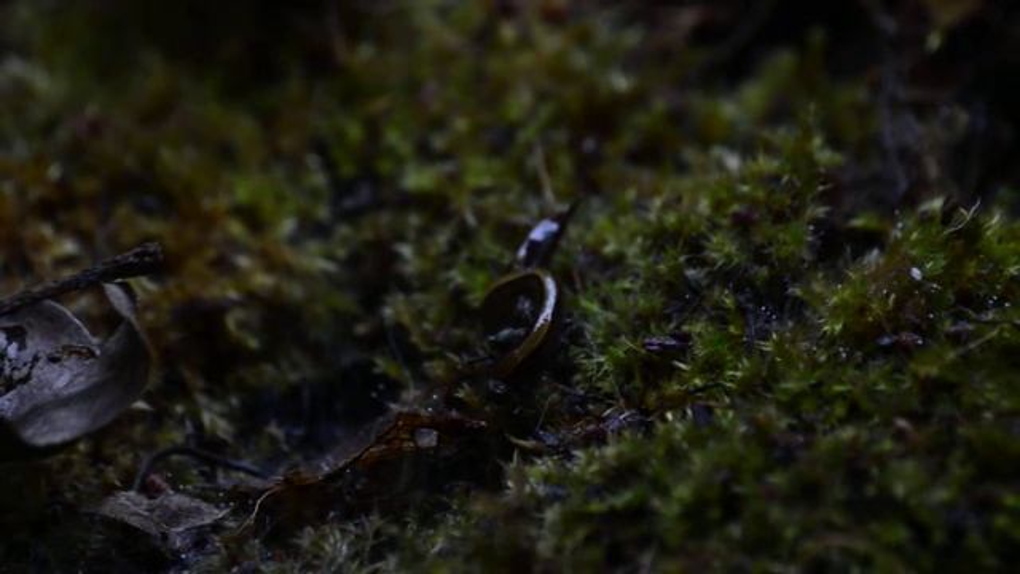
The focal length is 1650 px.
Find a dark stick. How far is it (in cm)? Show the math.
Position in the image: (195, 456)
Endpoints: (142, 464), (268, 475)
Span in the image = √((268 − 142)² + (475 − 464)²) = 126 px
Actual span ≈ 2.0 cm
Depth = focal length × actual span / span in the image = 1650 × 2.0 / 126 = 26.2 cm
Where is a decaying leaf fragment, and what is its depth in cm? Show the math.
Position in the image: (376, 472)
Endpoints: (239, 530), (488, 434)
Span in the image = √((488 − 239)² + (530 − 434)²) = 267 px
Actual span ≈ 4.0 cm
Depth = focal length × actual span / span in the image = 1650 × 4.0 / 267 = 24.7 cm
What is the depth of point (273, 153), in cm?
32.0
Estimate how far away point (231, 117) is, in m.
0.33
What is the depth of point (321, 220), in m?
0.31
